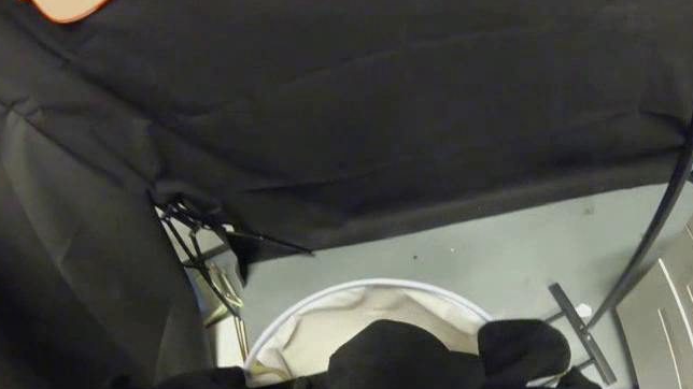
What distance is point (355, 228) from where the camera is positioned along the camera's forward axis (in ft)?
3.824

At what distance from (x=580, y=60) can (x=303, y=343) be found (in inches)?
37.10

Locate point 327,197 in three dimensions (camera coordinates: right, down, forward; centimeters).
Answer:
(-5.7, 0.8, 103.5)

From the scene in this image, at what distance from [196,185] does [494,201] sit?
0.950 metres

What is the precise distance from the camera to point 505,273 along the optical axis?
0.983 metres

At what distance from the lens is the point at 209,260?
4.022 feet

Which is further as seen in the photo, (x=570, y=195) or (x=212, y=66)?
(x=570, y=195)

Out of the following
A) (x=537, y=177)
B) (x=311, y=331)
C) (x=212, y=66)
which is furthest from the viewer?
(x=537, y=177)

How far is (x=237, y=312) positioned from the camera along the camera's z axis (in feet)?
3.808

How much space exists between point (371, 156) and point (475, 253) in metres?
0.515

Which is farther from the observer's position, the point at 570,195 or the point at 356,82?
the point at 570,195

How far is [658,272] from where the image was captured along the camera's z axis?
482 mm

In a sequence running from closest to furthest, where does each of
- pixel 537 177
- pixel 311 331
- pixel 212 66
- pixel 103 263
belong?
pixel 311 331, pixel 212 66, pixel 103 263, pixel 537 177

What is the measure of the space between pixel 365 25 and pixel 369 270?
2.868 feet

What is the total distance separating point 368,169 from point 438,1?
0.541 metres

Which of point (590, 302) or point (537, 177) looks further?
point (537, 177)

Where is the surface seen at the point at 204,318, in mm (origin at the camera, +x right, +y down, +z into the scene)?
(-509, 472, 1061)

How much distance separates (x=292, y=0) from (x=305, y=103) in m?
0.284

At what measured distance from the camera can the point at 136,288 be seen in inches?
33.87

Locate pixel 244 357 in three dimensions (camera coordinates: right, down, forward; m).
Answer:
(-0.356, 0.606, 0.999)

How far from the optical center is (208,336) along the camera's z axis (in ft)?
3.525

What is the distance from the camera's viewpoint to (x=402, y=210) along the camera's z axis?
111.3 cm

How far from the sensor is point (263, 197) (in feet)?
3.323
